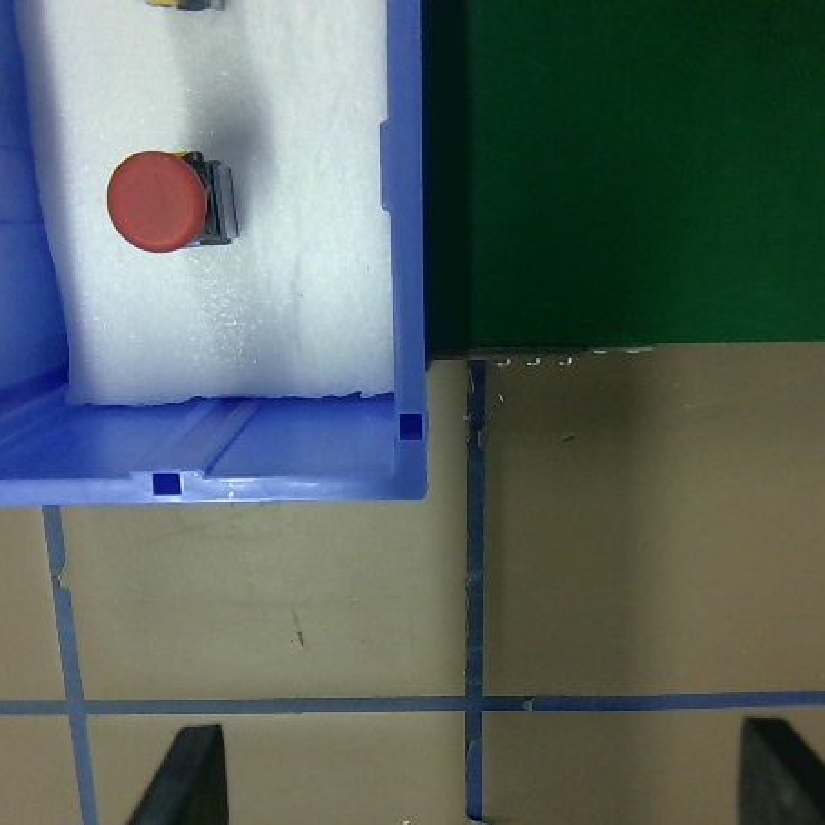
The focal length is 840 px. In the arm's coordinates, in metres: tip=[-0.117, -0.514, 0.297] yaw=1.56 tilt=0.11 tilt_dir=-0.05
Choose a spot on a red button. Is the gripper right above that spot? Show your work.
Red button: pixel (157, 200)
Spot straight below the gripper: (438, 417)
Error right in the image ≈ -0.110 m
Error up in the image ≈ 0.111 m
Image right, in the arm's axes = (cos(yaw), sin(yaw)) = (cos(1.56), sin(1.56)) = (0.011, 1.000)
Image up, in the arm's axes = (-sin(yaw), cos(yaw)) = (-1.000, 0.011)
Move = error right × image right + error up × image up = -0.110 × (0.011, 1.000) + 0.111 × (-1.000, 0.011) = (-0.112, -0.109) m
New position = tip + move = (-0.117, -0.514) + (-0.112, -0.109) = (-0.229, -0.623) m
Length of the move = √((-0.112)² + (-0.109)²) = 0.156 m
Lined up (within 0.02 m)? 0.156 ≥ 0.02, so no
